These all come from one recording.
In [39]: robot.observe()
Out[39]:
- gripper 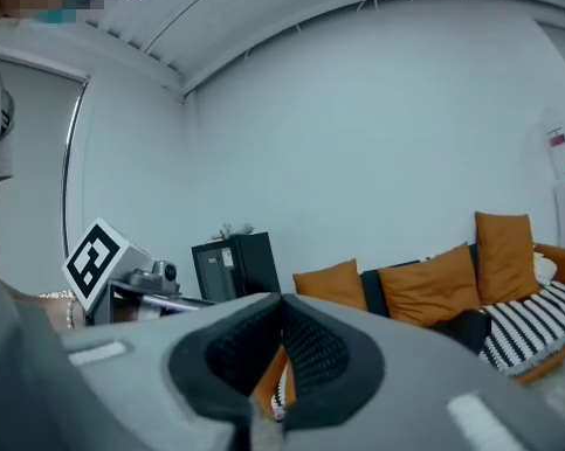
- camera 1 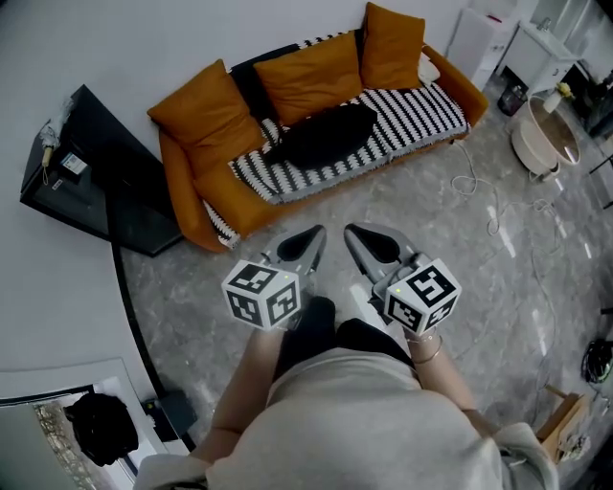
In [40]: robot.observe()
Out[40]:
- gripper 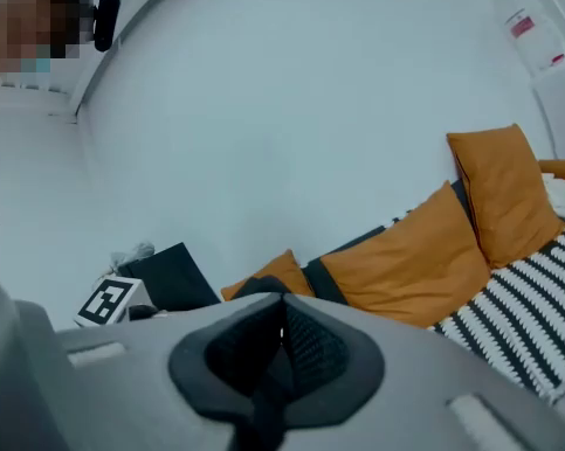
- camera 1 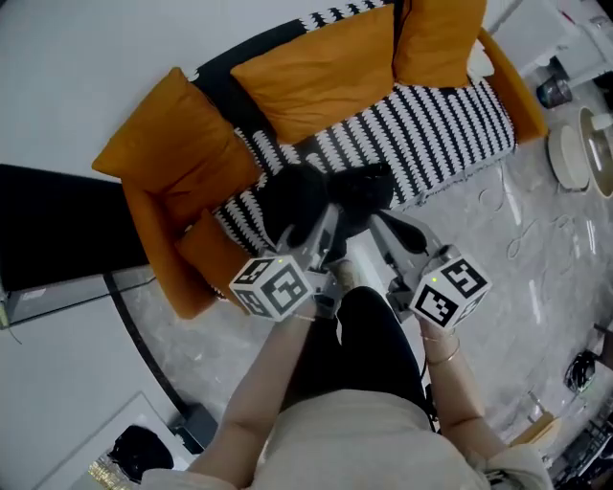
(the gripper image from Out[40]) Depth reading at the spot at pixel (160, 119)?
78.6 centimetres

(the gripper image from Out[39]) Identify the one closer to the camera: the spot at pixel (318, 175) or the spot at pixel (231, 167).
The spot at pixel (318, 175)

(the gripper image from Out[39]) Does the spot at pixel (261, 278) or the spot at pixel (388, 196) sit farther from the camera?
The spot at pixel (261, 278)

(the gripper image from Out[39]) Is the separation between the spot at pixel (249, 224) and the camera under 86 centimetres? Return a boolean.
False

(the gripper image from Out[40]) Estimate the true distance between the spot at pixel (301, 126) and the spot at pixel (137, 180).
106.4 centimetres

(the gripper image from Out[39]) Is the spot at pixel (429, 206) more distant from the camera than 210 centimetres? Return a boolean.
False

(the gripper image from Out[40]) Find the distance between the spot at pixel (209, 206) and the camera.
84.1 centimetres

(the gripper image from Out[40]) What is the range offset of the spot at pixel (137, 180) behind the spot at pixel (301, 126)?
28.2 centimetres

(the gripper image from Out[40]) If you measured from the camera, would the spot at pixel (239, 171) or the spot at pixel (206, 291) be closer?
The spot at pixel (239, 171)

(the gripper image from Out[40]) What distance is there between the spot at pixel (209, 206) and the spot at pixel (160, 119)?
60.9 centimetres

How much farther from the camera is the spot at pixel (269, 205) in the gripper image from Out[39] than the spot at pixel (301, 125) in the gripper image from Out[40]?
65.5 centimetres

